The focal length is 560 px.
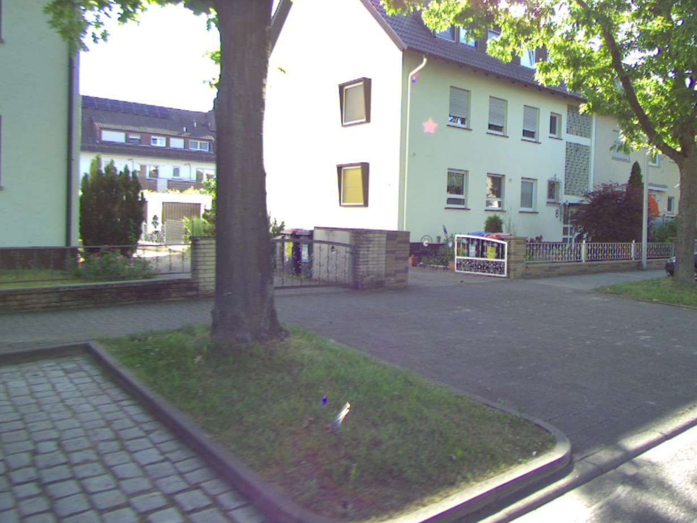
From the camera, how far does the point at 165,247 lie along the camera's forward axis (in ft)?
28.2

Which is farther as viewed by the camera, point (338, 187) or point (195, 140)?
point (195, 140)

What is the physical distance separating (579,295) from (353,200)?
9.98 metres

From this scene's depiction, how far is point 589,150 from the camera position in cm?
2471

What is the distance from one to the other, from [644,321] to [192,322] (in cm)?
682

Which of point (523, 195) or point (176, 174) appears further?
point (176, 174)

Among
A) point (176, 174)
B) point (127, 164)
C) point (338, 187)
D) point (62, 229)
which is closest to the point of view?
point (62, 229)

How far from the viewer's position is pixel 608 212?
19.5 metres

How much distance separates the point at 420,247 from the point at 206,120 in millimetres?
46105

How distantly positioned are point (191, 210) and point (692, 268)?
25761 millimetres

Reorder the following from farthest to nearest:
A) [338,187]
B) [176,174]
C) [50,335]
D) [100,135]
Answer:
[176,174] → [100,135] → [338,187] → [50,335]

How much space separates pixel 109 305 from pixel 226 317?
313cm

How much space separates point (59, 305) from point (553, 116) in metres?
20.6

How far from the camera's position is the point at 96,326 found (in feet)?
21.6

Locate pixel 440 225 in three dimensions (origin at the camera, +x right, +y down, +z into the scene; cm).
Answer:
(319, -119, 1909)

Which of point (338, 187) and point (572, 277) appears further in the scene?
point (338, 187)

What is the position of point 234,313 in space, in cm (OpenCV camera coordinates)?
(-112, 49, 563)

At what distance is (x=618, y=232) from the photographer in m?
19.1

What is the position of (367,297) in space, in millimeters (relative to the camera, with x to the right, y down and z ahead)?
(346, 595, 9972)

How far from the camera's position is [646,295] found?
11349 millimetres

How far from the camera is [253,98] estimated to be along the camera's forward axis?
5425 mm

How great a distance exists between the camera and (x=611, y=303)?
10.4 meters

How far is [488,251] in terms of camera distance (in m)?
14.5
